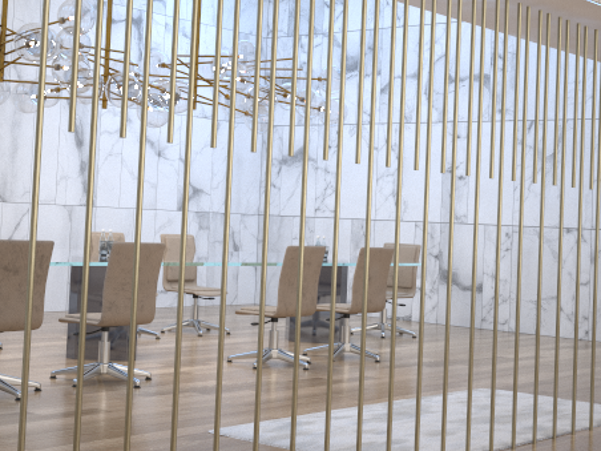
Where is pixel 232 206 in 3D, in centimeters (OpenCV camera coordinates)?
(-94, -26, 1614)

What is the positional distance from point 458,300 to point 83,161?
484cm

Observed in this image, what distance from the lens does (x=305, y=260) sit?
9605 millimetres

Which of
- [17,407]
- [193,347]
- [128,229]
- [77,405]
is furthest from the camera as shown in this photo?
[128,229]

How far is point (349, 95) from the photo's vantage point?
15633 mm

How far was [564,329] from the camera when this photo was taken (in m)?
13.6

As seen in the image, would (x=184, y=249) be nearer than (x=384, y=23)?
Yes

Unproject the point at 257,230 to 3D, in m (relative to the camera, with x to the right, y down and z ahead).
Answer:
(-0.61, 0.07, 16.57)

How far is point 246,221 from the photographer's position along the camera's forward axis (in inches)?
645

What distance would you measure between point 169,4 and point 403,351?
614 cm

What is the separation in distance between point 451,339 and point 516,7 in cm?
637

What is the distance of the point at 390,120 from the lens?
5.56 m

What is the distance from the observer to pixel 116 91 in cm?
902

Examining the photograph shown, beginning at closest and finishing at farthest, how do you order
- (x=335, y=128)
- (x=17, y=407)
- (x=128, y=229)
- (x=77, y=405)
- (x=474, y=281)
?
(x=77, y=405) < (x=474, y=281) < (x=17, y=407) < (x=128, y=229) < (x=335, y=128)

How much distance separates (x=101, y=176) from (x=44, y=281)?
6.80 m

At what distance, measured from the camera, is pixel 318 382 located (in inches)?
349

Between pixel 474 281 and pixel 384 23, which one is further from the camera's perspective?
pixel 384 23

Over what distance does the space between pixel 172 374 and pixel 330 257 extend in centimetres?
353

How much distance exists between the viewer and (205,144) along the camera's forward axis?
1568 cm

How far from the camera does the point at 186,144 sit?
4523mm

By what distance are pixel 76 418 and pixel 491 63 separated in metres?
10.9

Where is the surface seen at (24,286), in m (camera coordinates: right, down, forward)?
(-1.75, 0.39, 7.48)
